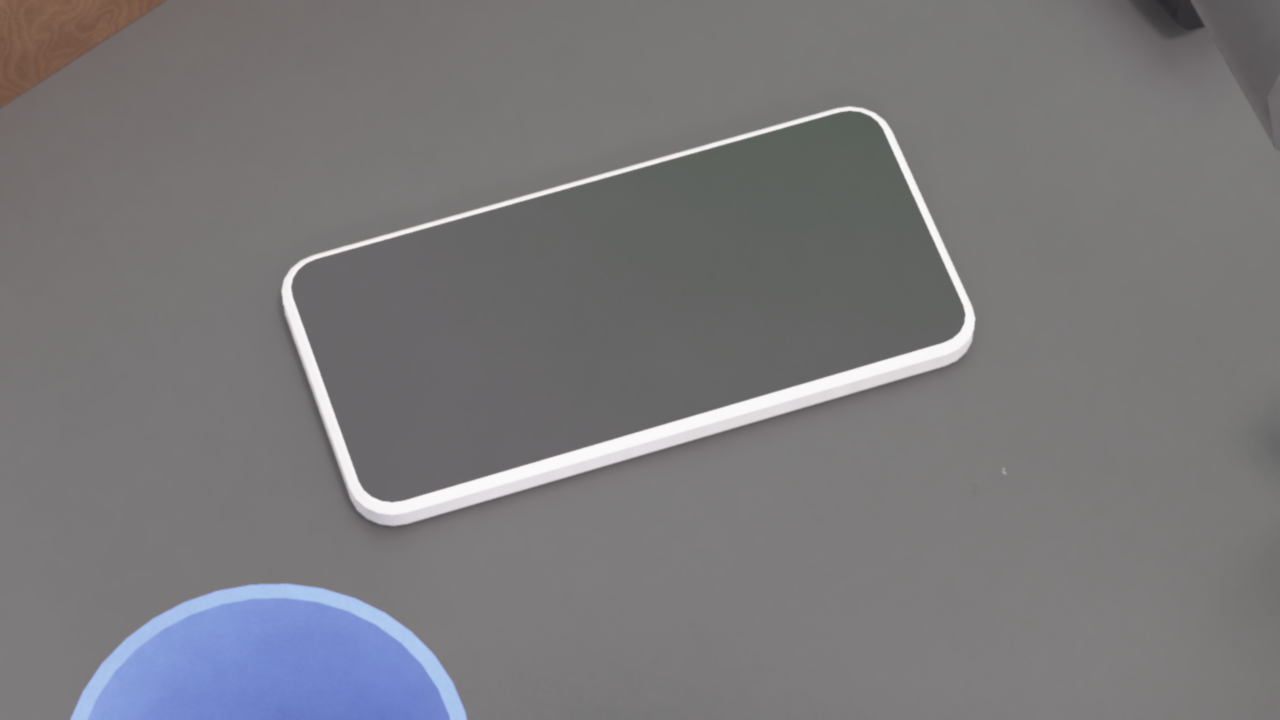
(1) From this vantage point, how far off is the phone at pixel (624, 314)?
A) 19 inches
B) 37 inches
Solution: B)
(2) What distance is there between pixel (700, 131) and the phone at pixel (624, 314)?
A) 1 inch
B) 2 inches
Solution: B)
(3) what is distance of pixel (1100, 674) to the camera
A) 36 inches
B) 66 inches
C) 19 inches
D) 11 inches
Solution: A)
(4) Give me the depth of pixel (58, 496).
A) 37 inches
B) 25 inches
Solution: A)
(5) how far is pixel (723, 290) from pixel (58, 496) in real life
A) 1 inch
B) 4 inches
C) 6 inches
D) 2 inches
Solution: C)
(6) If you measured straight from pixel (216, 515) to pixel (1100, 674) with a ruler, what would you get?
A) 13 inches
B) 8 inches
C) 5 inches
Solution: B)
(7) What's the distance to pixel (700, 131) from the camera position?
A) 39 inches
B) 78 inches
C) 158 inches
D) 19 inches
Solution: A)
